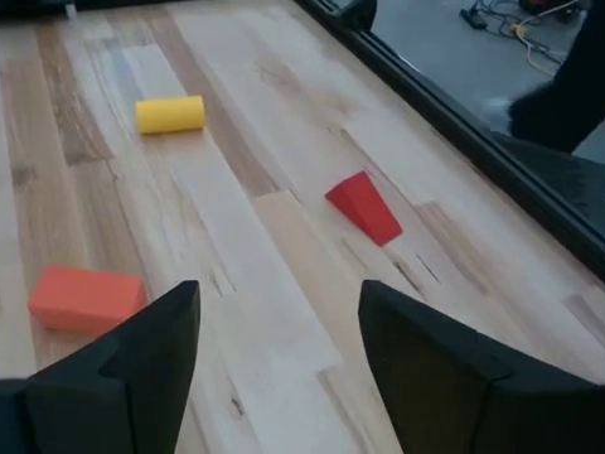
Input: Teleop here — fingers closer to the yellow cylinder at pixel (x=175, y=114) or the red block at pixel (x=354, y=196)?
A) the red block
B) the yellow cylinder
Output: A
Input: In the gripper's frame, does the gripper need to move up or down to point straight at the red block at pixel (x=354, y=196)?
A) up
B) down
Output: B
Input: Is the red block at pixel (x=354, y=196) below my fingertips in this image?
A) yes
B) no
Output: B
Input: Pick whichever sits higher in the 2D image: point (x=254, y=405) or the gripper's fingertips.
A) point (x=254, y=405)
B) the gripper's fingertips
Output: B
